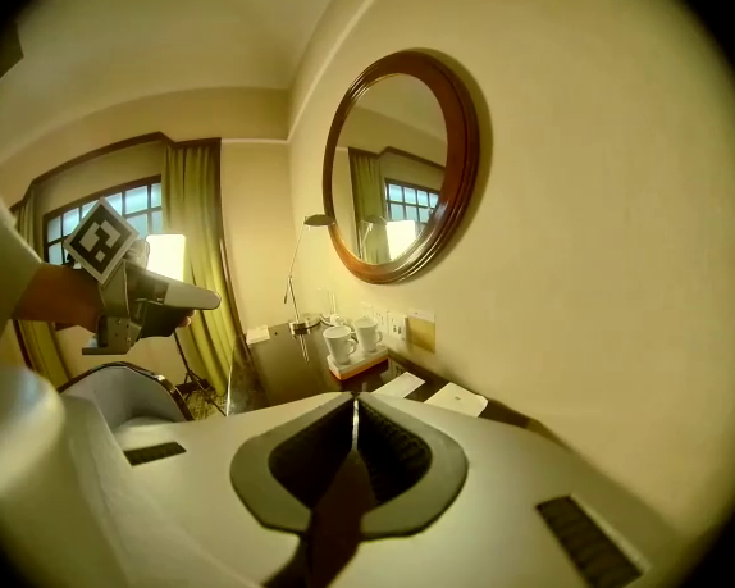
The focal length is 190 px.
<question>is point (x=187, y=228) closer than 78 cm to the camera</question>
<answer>No.</answer>
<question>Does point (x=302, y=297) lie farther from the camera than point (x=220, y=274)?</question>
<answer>Yes.</answer>
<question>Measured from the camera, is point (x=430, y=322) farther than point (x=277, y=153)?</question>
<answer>No.</answer>
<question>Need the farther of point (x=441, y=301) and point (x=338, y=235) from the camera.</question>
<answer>point (x=338, y=235)</answer>
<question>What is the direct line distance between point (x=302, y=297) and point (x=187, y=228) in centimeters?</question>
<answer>113.4</answer>
